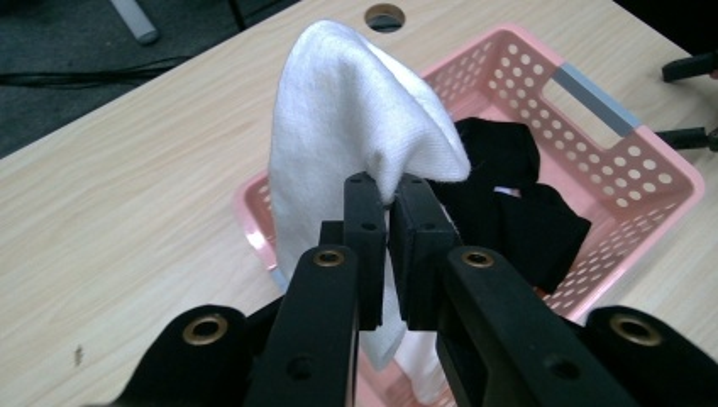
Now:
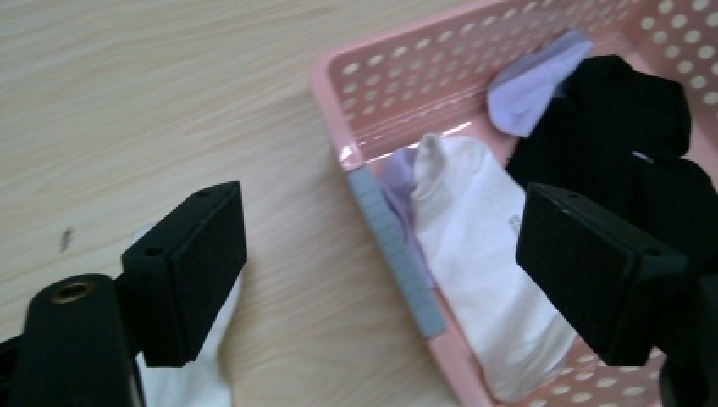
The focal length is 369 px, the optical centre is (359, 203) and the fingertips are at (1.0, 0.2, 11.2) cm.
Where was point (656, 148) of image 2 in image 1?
[515, 180]
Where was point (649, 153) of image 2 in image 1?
[511, 185]
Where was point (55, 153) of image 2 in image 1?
[58, 288]
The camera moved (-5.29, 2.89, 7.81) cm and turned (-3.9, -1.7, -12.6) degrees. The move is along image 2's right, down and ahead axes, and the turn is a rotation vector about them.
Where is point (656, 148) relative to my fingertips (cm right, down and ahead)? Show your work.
Match in image 1: (515, 180)
Lens distortion: small
With the camera's turn undone = (515, 180) rotated by (3.9, 1.7, 12.6) degrees = (533, 191)
Disparity in x = 533 - 656 = -123 px
Pixels from centre = 533 - 359 = 174 px
Depth = (focal length × move right - pixels from centre × move ahead) / disparity = (369 × (-5.29) - 174 × 7.81) / (-123) = (-1952.01 - 1358.94) / (-123) = -3310.95 / (-123) = 26.9 cm
Right of the camera ≈ 21.9 cm
Down from the camera ≈ -4.1 cm
Offset = (right, down, depth) - fingertips = (21.9, -4.1, 26.9) - (1.0, 0.2, 11.2) = (20.9, -4.3, 15.7) cm
Is that point where the fingertips would close? no
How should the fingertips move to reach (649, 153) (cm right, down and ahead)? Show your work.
Match in image 1: (511, 185)
Lens distortion: small
With the camera's turn undone = (511, 185) rotated by (3.9, 1.7, 12.6) degrees = (527, 195)
Disparity in x = 527 - 649 = -122 px
Pixels from centre = 527 - 359 = 168 px
Depth = (focal length × move right - pixels from centre × move ahead) / disparity = (369 × (-5.29) - 168 × 7.81) / (-122) = (-1952.01 - 1312.08) / (-122) = -3264.09 / (-122) = 26.8 cm
Right of the camera ≈ 21.4 cm
Down from the camera ≈ -3.7 cm
Offset = (right, down, depth) - fingertips = (21.4, -3.7, 26.8) - (1.0, 0.2, 11.2) = (20.4, -3.9, 15.6) cm
Is that point where the fingertips would close? no
